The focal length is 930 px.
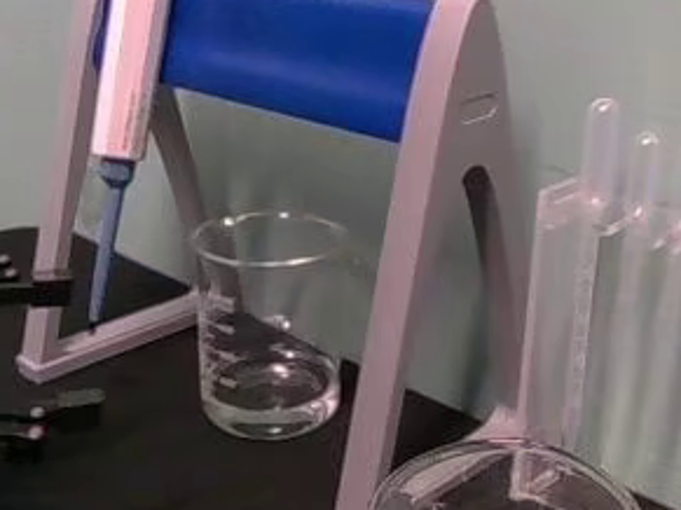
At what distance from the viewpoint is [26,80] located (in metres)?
0.888

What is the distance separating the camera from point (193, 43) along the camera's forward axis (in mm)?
529

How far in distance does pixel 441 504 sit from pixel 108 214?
17.01 inches

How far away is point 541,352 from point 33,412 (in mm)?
235

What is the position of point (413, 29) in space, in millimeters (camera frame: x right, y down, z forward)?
(34, -105, 424)

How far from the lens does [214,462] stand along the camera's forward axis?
1.782ft

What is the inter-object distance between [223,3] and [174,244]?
31.0cm

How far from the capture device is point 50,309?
621mm

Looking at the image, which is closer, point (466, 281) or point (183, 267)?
point (466, 281)

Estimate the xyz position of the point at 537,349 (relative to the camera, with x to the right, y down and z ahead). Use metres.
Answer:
(0.099, 0.048, 0.456)

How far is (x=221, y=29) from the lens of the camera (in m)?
0.513

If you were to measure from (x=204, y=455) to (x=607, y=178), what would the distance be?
285 millimetres

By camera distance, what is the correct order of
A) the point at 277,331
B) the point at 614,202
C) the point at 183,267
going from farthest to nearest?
the point at 183,267, the point at 277,331, the point at 614,202

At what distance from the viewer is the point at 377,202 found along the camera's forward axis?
612 mm

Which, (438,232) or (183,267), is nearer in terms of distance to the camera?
(438,232)

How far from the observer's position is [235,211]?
0.727m

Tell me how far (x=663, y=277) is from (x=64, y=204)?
1.217 ft

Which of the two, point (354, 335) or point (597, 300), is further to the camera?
point (354, 335)

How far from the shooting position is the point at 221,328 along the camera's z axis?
0.546 meters

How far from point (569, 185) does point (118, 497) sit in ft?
0.958

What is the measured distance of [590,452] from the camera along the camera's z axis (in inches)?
20.74

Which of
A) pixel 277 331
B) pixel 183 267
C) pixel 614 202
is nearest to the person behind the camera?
pixel 614 202

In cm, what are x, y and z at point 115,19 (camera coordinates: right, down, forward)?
(-12.3, -13.1, 52.9)
